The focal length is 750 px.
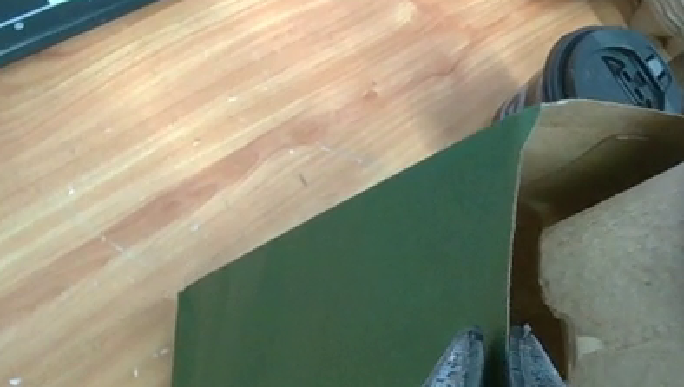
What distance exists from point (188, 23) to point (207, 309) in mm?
172

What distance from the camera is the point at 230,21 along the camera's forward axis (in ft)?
1.447

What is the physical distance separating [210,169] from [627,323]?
269 mm

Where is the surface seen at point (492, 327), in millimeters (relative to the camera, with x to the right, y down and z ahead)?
(29, 26, 140)

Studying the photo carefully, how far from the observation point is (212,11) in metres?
0.439

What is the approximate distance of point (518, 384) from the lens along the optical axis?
111 mm

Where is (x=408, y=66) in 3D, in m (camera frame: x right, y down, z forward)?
(0.043, -0.079, 0.480)

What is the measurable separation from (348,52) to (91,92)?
0.143 metres

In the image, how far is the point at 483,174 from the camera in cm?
15.6

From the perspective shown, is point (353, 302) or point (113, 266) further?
point (113, 266)

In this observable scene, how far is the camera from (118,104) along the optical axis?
1.330ft

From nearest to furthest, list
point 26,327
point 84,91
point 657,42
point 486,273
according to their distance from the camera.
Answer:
point 486,273
point 26,327
point 84,91
point 657,42

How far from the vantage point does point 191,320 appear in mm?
354

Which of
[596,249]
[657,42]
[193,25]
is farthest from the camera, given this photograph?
[657,42]

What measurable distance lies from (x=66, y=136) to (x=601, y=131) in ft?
0.938

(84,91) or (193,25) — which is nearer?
(84,91)

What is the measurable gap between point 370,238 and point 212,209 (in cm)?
22.1

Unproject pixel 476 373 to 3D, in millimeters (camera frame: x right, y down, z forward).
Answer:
(22, 30, 120)

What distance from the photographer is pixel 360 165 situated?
447 millimetres

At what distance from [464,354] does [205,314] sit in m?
0.227

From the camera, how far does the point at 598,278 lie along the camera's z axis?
196 mm

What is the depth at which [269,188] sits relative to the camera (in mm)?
422
